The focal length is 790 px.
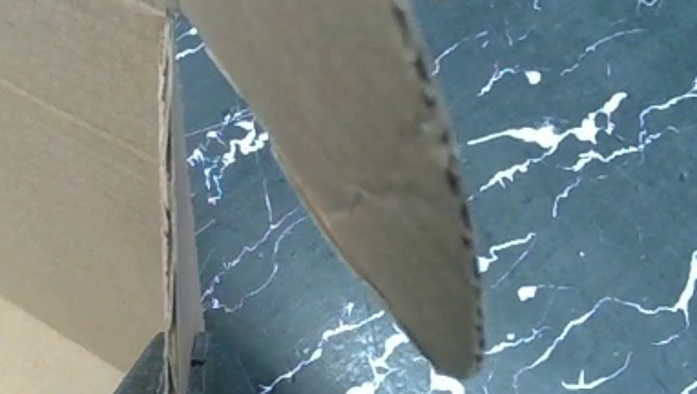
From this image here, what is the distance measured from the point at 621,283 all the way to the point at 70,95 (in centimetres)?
24.4

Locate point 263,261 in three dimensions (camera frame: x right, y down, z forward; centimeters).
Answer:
(-3.6, 2.7, 32.4)

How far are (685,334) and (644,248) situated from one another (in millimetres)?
35

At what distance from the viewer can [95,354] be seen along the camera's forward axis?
0.31m

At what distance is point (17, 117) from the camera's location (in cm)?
15.3

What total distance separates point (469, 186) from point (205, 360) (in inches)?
8.85

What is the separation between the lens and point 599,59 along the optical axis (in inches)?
13.64

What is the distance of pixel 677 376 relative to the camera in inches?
12.08

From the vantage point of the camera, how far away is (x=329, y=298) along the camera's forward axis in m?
0.32

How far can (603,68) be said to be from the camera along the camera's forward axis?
345mm

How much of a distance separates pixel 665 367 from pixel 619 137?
0.09m

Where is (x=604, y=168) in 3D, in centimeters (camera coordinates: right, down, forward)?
(9.9, -1.0, 33.2)

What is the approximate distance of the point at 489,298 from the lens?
318 millimetres

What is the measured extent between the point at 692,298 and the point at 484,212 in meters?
0.08

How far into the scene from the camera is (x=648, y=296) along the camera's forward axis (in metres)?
0.32

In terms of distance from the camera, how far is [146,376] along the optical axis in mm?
112

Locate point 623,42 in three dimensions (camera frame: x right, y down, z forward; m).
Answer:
(0.110, -0.062, 0.348)
